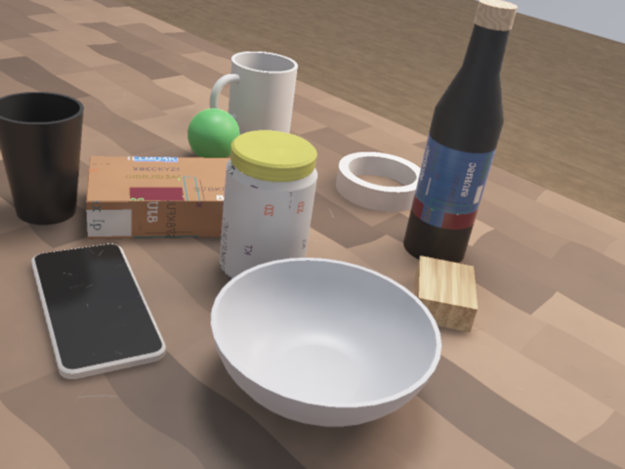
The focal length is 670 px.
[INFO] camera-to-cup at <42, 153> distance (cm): 55.3
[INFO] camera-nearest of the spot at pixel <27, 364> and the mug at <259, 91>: spot at pixel <27, 364>
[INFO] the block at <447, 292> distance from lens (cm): 54.5
